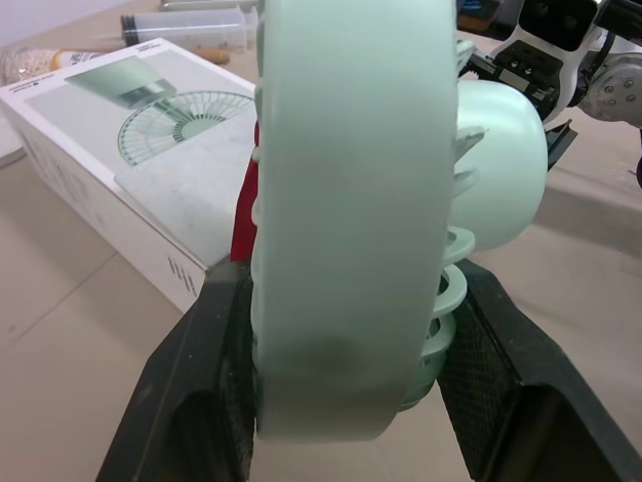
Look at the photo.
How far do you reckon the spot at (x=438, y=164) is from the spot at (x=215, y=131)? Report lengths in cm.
23.6 cm
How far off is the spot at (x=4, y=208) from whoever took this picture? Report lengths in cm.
31.5 cm
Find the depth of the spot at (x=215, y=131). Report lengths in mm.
267 mm
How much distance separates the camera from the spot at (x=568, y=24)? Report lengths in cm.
23.1 cm
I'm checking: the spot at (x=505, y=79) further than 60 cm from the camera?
no
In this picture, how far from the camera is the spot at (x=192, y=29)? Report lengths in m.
0.511 m
